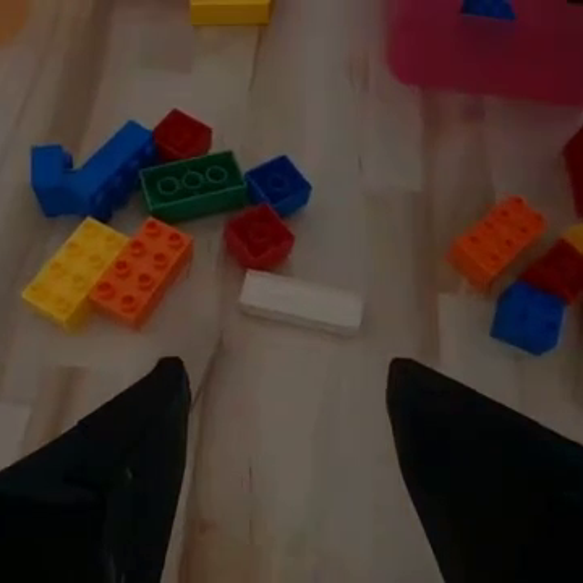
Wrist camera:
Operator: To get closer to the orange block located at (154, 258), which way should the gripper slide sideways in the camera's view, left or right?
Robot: Left.
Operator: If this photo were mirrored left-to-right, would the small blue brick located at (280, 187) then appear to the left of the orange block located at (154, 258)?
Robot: Yes.
